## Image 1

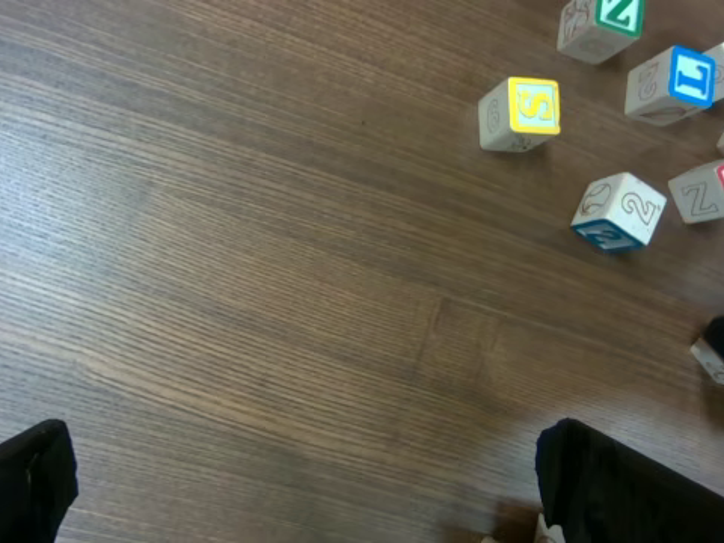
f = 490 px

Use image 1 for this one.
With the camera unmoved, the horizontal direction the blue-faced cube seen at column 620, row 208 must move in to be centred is left.
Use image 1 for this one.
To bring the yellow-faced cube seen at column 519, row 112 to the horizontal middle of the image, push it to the left.
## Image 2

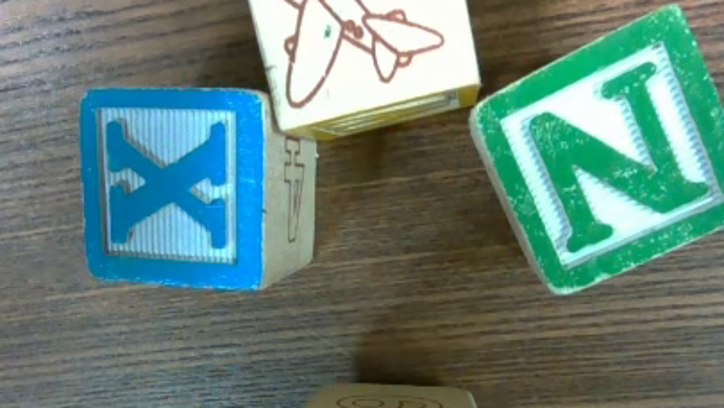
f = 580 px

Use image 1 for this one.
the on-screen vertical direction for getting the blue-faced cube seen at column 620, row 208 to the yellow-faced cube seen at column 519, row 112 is up
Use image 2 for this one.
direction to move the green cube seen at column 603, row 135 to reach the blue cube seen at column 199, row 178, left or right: left
